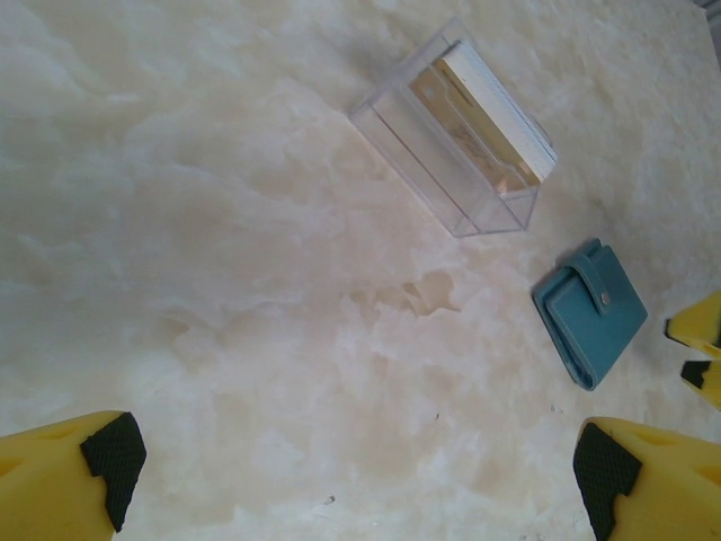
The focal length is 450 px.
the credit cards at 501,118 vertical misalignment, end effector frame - Up by 4.4 centimeters
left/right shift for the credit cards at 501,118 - Right by 7.5 centimeters
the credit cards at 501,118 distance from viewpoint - 23.0 centimeters
